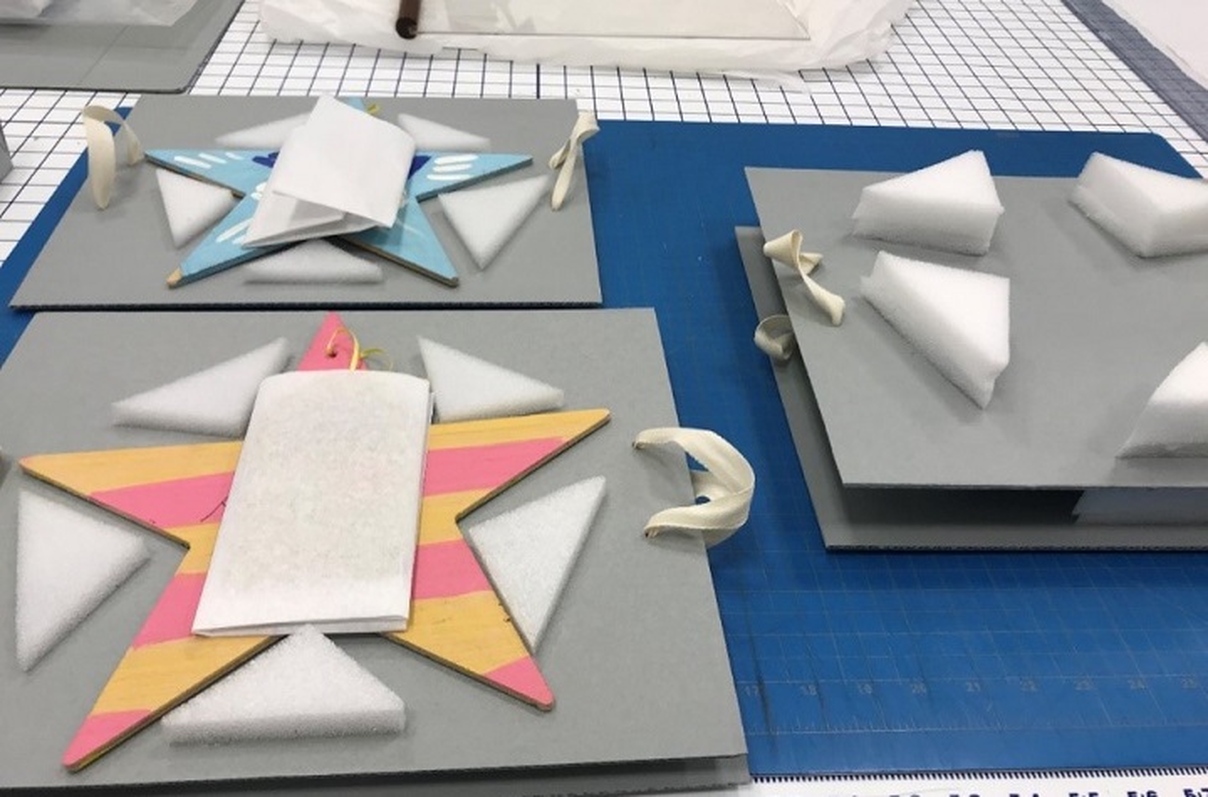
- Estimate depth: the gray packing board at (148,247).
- Approximately 0.886 m.
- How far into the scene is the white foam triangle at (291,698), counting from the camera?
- Approximately 0.612 m.
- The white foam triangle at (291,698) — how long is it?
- Approximately 0.108 m.
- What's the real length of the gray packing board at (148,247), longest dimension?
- Approximately 0.378 m.
